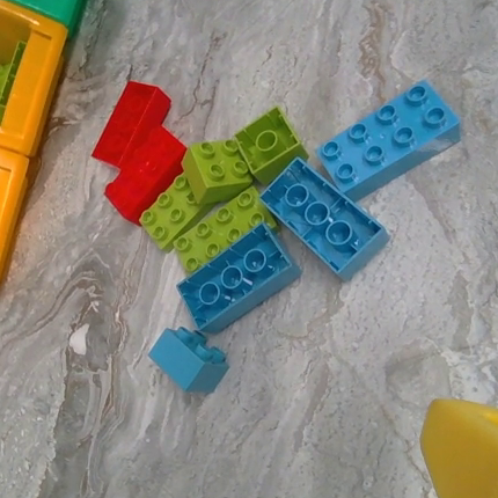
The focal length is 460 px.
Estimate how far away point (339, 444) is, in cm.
22.3
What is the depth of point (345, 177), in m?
0.233
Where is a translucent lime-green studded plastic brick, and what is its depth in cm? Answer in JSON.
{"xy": [269, 143], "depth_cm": 27.0}
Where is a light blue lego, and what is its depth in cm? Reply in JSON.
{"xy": [416, 126], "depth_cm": 22.7}
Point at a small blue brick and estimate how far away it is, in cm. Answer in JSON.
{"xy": [197, 366], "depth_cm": 23.9}
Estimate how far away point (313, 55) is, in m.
0.288
